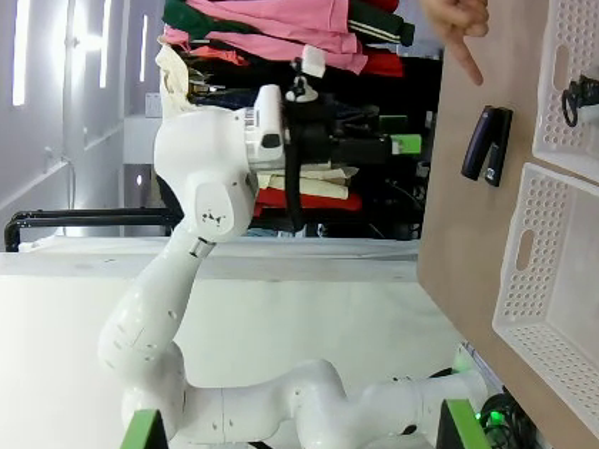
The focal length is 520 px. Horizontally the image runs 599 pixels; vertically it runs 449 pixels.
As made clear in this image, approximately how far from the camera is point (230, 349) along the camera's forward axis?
1990 mm

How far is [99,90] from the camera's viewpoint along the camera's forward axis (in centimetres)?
470.8

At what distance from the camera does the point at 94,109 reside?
4579 mm

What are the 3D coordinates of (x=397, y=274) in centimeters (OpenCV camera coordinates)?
(40.9, 20.6, 214.1)

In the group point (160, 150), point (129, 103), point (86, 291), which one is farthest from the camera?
point (129, 103)

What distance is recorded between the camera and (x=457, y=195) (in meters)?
0.889

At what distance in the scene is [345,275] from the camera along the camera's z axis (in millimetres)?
2081

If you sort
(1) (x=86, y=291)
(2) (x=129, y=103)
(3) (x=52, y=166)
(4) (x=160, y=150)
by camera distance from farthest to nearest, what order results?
(2) (x=129, y=103), (3) (x=52, y=166), (1) (x=86, y=291), (4) (x=160, y=150)

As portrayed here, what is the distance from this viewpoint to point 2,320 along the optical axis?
70.86 inches

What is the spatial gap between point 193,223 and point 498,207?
450 millimetres

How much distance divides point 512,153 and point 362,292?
4.499 feet

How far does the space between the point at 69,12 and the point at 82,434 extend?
3.300 metres

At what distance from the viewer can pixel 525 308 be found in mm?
609

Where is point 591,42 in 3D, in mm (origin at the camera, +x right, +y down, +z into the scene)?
(328, -213, 500)

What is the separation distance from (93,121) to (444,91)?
4.314 meters

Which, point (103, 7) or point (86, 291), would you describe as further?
point (103, 7)

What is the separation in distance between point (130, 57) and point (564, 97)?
585.8 cm

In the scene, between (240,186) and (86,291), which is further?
(86,291)

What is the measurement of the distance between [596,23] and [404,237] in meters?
2.246

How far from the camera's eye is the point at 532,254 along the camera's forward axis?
0.589m

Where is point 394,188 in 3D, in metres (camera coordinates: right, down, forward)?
(0.462, -0.177, 2.507)

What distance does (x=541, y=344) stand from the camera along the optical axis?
1.834 feet
